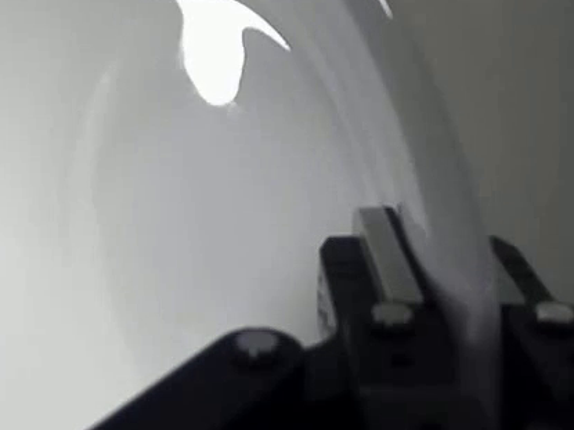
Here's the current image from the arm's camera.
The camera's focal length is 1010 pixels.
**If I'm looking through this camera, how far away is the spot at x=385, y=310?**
13.3 cm

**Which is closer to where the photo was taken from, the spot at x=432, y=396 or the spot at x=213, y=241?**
The spot at x=432, y=396

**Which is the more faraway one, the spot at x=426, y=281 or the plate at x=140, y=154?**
The plate at x=140, y=154

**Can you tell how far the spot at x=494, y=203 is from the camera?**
20.5 cm

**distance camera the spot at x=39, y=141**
27.5 cm

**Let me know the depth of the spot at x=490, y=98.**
20.6 cm

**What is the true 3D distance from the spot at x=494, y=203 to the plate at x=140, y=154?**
9.5 cm

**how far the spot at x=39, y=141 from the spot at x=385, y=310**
16.6 cm

